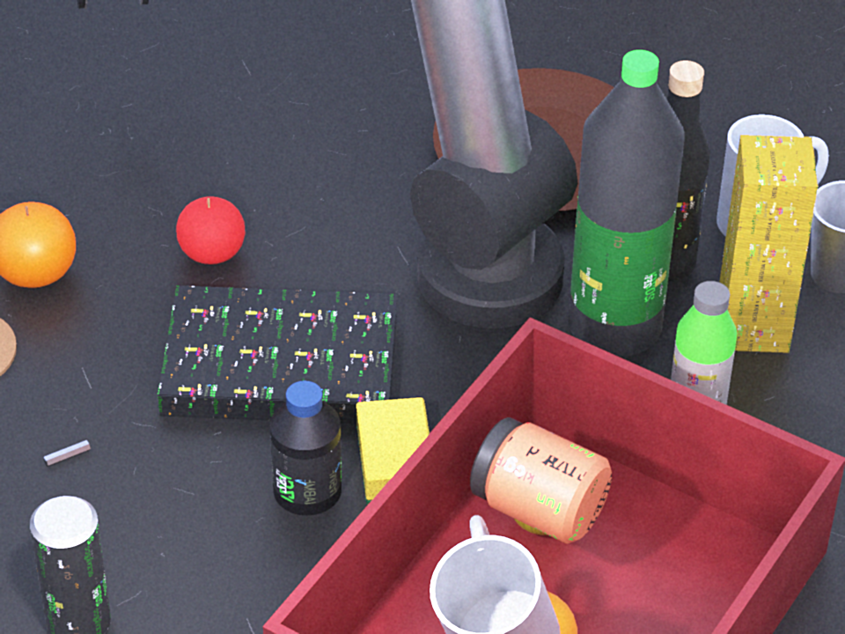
**Question:** Need depth of pixel (54, 261) from the camera.
**Answer:** The camera is 2.16 metres from pixel (54, 261).

**Question:** Camera distance of the bottle at (626, 213)?
**Answer:** About 2.02 metres.

**Question:** Need the closer of pixel (577, 149) and pixel (435, 514) to the camera.
**Answer:** Going with pixel (435, 514).

**Question:** For this image, is the book at (275, 350) less than 1 metre away from the camera?
**Answer:** no

**Question:** What margin of depth does pixel (534, 102) have over pixel (753, 184)?
**Answer:** by 0.39 metres

**Question:** Q: distance between the mug at (491, 588) and the book at (275, 350)?
**Answer:** 0.38 metres

**Question:** What's the camera's distance to the mug at (491, 588)?
**Answer:** Its depth is about 1.83 metres.

**Question:** How far into the scene is pixel (276, 579), counting from the camera?
**Answer:** Approximately 1.95 metres.

